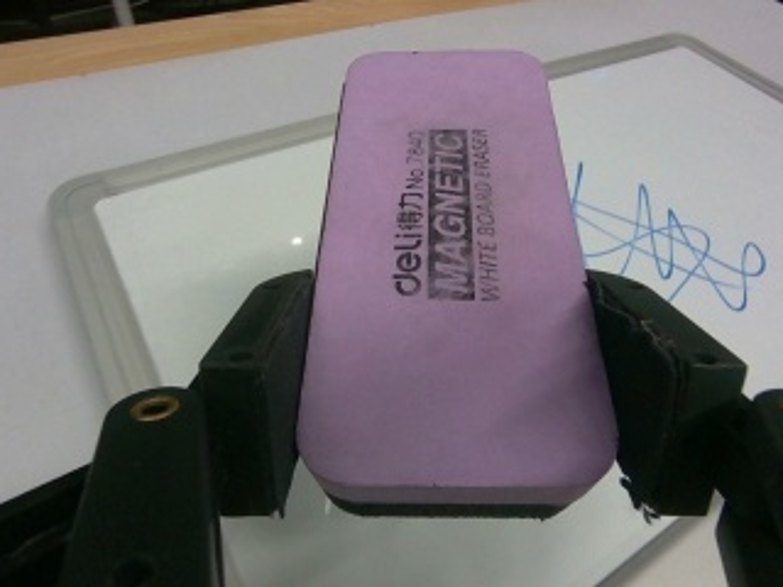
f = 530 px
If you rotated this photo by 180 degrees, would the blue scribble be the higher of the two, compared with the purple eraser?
no
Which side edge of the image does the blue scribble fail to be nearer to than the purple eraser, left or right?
left
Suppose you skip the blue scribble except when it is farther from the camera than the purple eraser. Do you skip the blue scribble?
no
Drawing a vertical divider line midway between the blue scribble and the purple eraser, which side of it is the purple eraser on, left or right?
left
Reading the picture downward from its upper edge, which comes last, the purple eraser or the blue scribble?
the purple eraser
